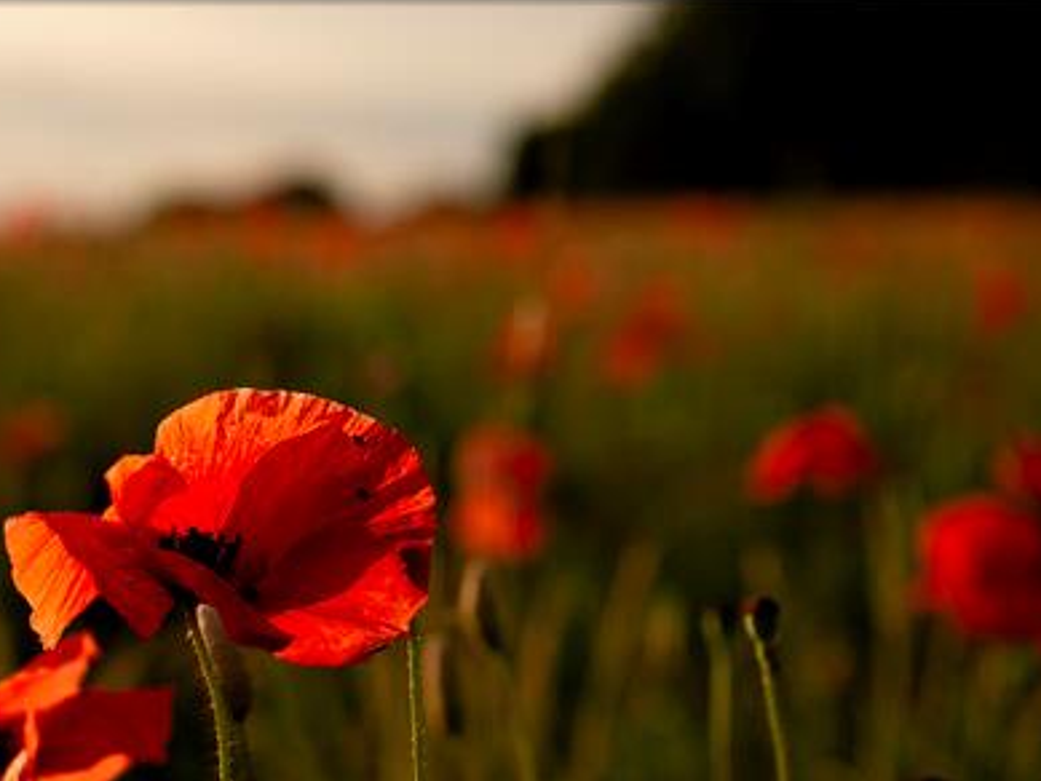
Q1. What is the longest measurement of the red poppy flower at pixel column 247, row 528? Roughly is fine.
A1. The longest side of the red poppy flower at pixel column 247, row 528 is approximately 0.07 metres.

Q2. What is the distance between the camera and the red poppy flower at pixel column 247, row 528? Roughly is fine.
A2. The camera is separated from the red poppy flower at pixel column 247, row 528 by 0.46 metres.

